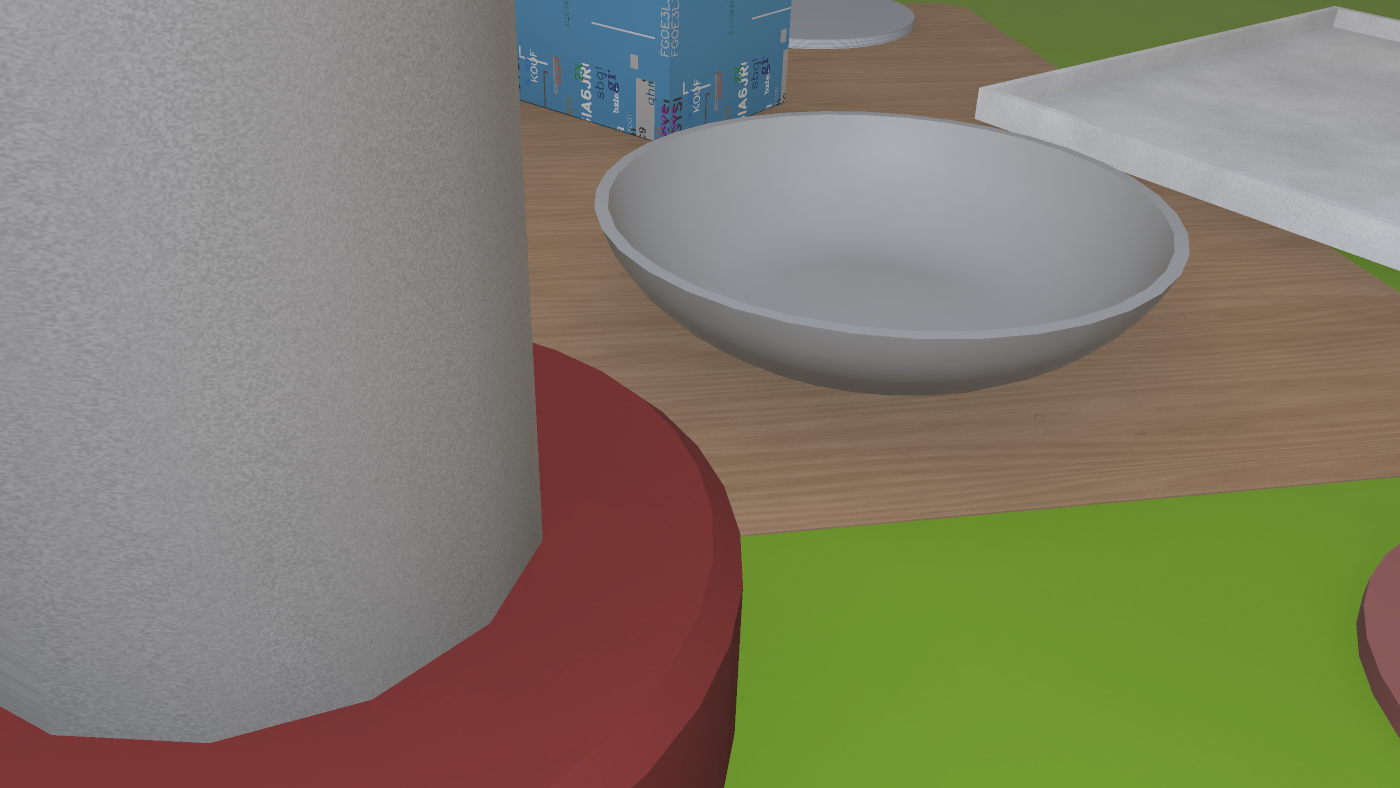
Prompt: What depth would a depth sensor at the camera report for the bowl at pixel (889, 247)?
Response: 31.5 centimeters

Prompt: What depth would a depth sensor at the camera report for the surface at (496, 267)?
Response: 12.8 centimeters

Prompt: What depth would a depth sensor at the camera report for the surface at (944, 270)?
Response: 30.5 centimeters

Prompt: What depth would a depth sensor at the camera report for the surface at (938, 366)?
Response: 22.2 centimeters

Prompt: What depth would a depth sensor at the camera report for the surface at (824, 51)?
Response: 49.6 centimeters

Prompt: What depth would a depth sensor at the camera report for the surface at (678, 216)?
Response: 30.0 centimeters

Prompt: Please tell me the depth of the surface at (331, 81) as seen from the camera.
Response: 10.0 centimeters

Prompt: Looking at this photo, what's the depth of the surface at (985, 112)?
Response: 42.0 centimeters

